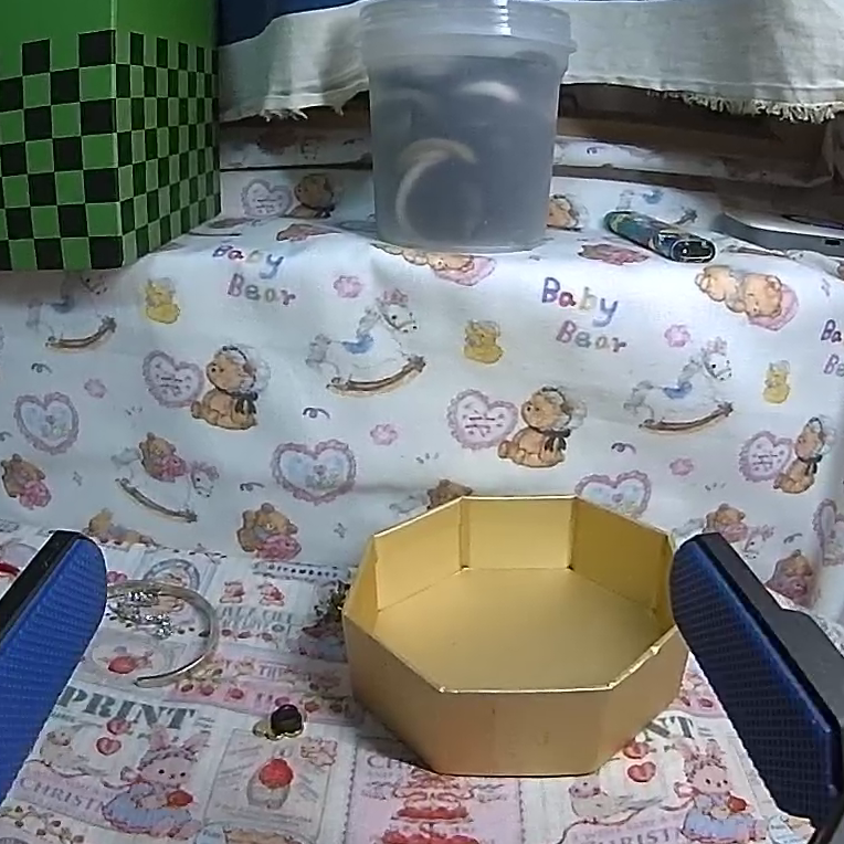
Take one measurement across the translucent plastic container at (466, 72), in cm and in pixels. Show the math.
Actual size: about 7.6 cm
Edge pixels: (371, 123), (555, 123)
Apparent size = 555 - 371 = 184 px
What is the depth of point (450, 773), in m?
0.182
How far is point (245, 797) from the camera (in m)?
0.170
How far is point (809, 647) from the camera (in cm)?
6.9
